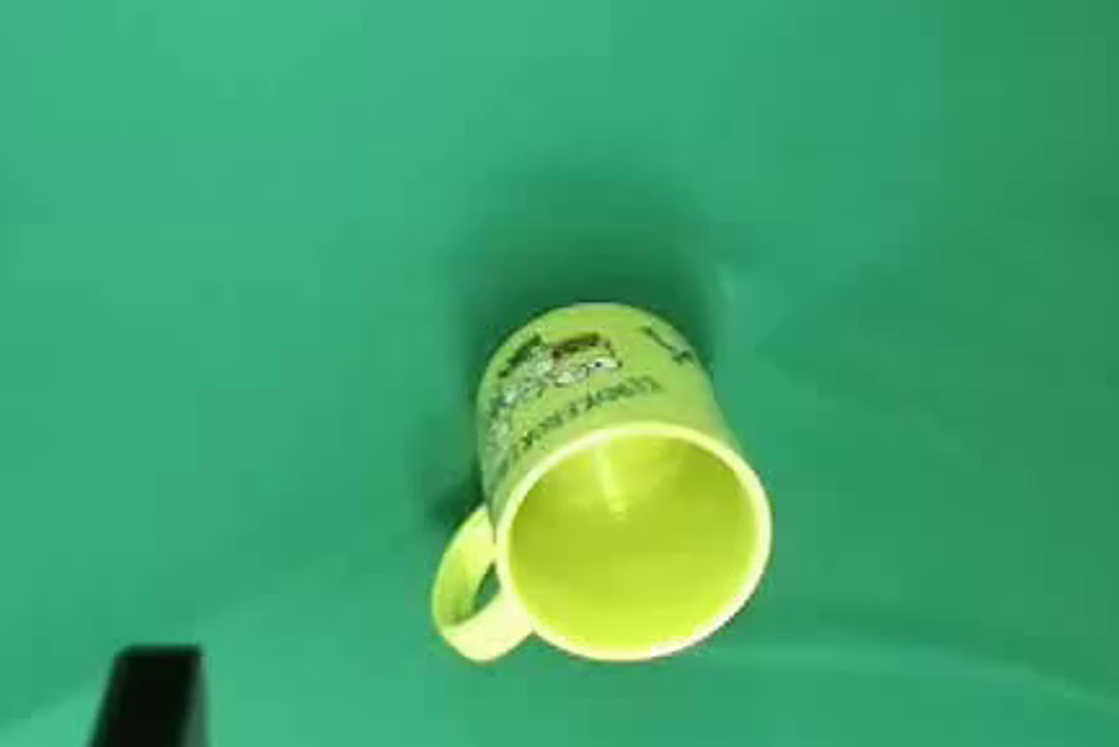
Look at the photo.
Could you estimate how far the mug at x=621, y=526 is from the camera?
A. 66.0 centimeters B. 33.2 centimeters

A

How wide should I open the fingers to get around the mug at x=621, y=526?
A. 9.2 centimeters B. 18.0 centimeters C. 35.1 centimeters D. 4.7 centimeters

A

